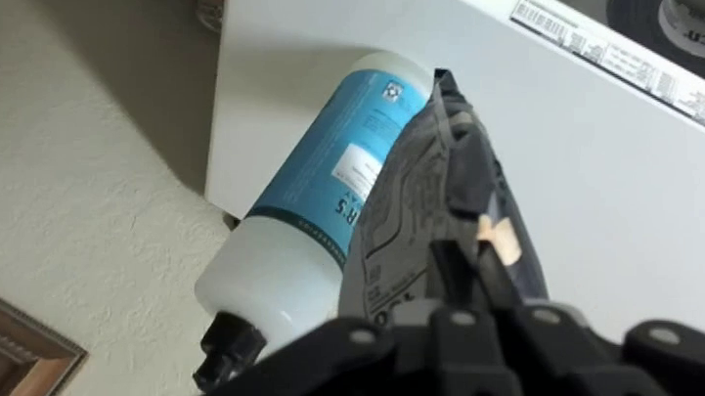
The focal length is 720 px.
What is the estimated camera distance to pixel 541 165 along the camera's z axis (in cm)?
42.3

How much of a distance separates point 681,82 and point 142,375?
0.440 m

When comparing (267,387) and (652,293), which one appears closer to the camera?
(267,387)

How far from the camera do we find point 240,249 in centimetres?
33.2

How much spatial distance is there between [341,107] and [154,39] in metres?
0.428

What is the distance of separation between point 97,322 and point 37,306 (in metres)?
0.051

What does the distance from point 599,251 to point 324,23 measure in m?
0.219

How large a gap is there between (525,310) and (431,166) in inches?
2.13

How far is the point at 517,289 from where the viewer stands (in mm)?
145

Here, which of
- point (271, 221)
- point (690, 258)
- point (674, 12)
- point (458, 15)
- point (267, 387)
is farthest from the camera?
point (674, 12)

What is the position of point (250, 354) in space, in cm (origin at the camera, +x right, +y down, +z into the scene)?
(-4.6, 7.0, 31.8)

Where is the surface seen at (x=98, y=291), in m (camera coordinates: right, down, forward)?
(-0.216, 0.080, 0.601)

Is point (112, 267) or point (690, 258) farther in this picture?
point (112, 267)

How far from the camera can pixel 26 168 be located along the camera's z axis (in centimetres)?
64.9

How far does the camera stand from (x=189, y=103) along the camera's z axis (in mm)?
711

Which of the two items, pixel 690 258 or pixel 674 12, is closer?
pixel 690 258

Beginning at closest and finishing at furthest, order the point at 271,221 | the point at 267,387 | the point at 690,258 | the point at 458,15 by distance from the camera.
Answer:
1. the point at 267,387
2. the point at 271,221
3. the point at 458,15
4. the point at 690,258

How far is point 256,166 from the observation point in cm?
55.5

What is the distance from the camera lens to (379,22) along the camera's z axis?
0.402m

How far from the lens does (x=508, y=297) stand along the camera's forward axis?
0.139m

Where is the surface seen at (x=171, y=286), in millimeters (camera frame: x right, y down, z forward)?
(-157, 77, 613)

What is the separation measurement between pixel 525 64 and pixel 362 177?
106 millimetres

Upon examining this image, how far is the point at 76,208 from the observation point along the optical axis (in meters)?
0.636
